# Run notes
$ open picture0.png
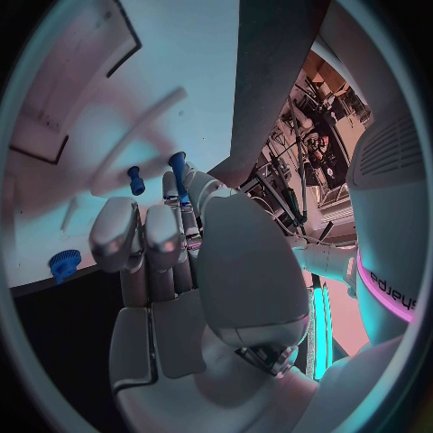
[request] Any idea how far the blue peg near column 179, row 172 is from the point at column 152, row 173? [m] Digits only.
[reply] 0.037
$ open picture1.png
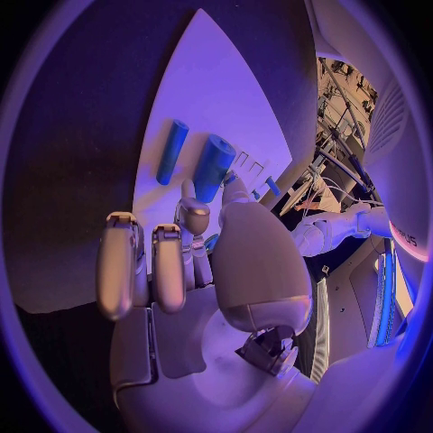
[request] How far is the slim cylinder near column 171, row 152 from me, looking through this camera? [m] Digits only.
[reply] 0.094
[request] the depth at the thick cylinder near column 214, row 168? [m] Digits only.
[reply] 0.121
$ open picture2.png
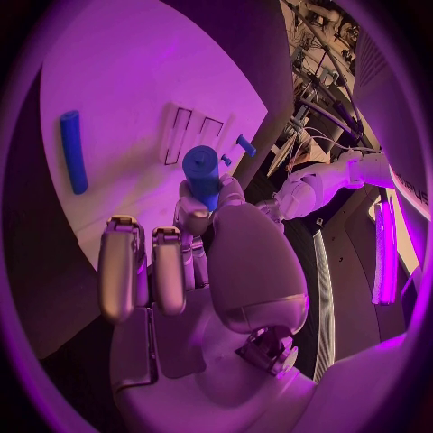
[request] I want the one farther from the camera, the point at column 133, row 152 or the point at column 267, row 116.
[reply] point at column 267, row 116
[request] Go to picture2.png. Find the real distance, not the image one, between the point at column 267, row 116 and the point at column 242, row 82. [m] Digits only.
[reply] 0.191
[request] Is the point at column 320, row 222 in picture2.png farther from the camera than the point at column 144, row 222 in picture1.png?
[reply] Yes.
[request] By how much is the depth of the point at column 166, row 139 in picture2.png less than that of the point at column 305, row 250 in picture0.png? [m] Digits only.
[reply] 0.256
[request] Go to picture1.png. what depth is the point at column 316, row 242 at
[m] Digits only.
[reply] 0.295
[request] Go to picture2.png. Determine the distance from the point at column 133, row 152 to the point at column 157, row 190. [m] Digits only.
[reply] 0.068
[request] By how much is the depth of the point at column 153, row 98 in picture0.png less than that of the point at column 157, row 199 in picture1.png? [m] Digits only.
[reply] 0.078
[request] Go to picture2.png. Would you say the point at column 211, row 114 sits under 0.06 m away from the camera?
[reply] No.
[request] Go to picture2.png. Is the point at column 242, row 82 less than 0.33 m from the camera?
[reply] Yes.
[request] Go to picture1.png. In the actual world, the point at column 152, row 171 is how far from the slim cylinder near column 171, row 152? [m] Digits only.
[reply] 0.035
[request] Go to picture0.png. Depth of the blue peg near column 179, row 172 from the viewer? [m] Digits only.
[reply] 0.120
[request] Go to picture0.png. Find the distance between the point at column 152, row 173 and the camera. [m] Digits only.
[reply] 0.127
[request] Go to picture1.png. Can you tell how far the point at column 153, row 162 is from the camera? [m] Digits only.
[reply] 0.107
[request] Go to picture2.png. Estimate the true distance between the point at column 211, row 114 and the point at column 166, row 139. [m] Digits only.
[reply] 0.073
